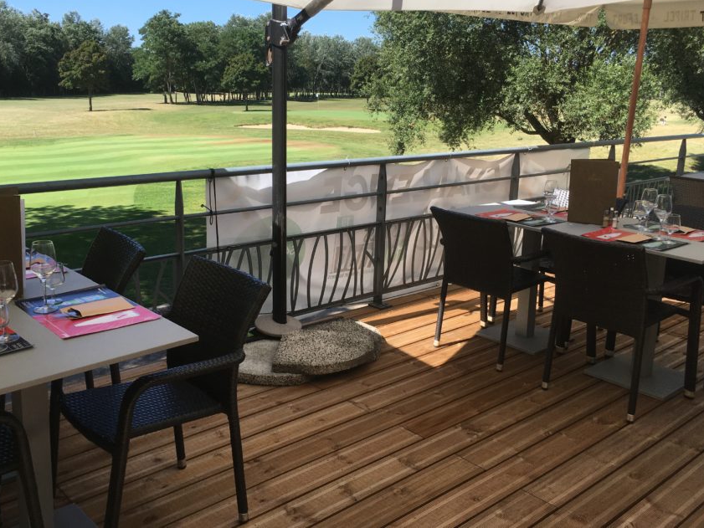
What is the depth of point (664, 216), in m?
3.427
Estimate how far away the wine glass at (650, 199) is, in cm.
369.7
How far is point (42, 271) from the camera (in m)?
2.188
